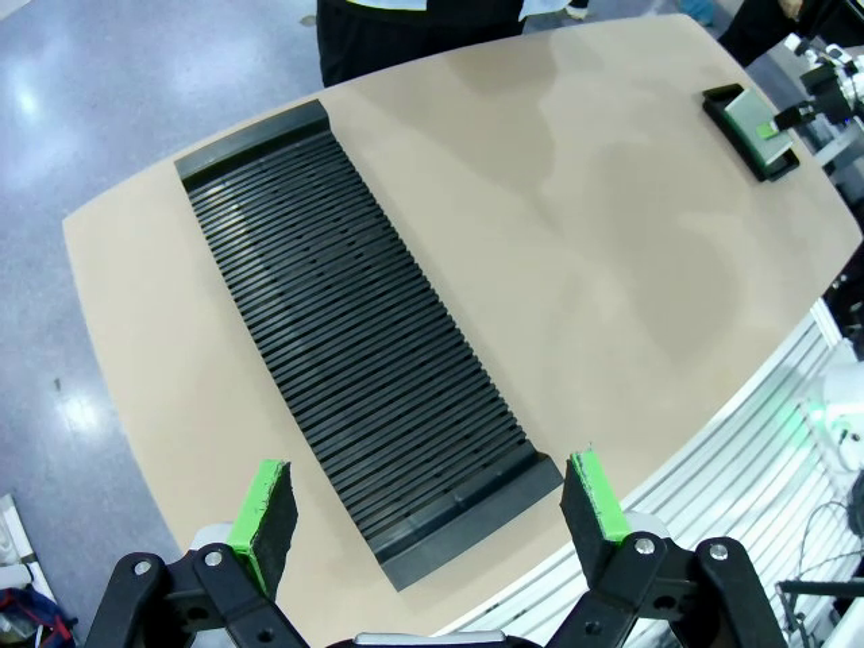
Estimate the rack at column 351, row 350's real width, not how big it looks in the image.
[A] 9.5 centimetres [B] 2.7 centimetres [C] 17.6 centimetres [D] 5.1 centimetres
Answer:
C
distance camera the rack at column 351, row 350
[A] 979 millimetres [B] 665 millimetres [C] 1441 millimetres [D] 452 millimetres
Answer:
D
